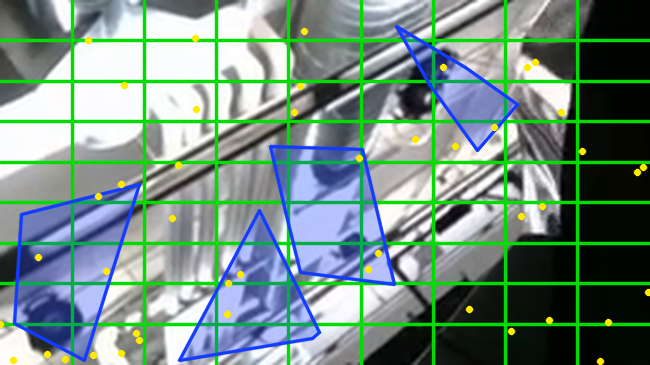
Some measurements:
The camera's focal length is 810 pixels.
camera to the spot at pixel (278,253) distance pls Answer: 4.14m
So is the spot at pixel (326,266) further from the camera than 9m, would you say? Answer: no
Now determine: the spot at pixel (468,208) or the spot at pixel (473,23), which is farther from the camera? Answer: the spot at pixel (468,208)
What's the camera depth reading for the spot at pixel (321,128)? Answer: 3.63m
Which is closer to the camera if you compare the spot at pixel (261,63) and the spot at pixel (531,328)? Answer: the spot at pixel (531,328)
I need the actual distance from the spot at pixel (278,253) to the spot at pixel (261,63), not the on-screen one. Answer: 1.20m
